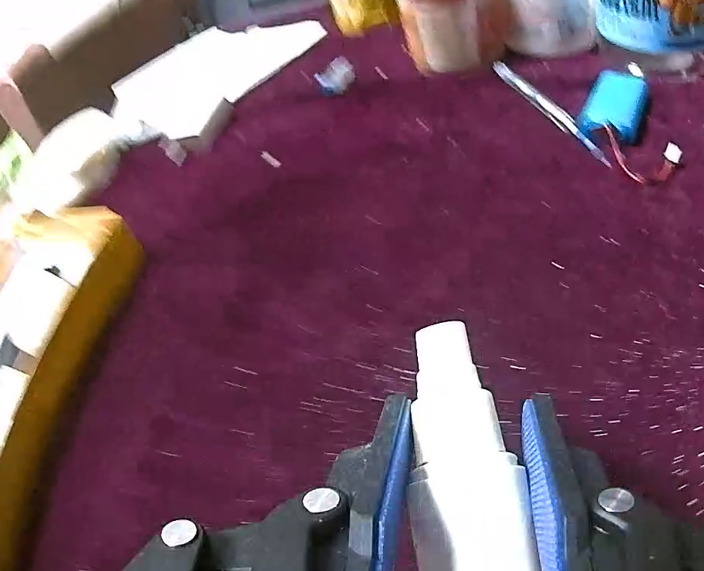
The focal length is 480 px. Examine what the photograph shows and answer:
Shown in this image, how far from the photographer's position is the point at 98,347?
300mm

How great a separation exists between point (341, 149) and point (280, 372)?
0.178 meters

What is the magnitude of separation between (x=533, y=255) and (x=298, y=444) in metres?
0.146

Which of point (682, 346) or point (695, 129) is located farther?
point (695, 129)

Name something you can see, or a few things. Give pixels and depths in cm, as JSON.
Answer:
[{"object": "maroon cloth", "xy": [690, 310], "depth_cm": 17.5}, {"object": "white spray bottle", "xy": [474, 511], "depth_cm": 8.8}]

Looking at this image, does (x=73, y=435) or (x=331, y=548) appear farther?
(x=73, y=435)

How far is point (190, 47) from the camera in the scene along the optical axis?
0.653 metres

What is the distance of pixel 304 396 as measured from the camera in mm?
221

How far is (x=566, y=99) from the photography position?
0.291 m

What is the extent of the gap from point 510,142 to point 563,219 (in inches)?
3.06

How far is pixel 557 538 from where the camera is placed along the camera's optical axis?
0.209ft

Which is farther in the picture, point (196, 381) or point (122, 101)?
point (122, 101)

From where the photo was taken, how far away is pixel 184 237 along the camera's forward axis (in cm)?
33.9

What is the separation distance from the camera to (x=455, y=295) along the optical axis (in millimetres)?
226

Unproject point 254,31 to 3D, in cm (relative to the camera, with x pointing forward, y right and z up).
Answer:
(61.2, -16.0, 36.2)

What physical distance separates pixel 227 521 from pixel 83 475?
115mm

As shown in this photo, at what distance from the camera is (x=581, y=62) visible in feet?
1.048

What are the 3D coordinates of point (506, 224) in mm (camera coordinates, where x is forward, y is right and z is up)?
(243, 82, 33)
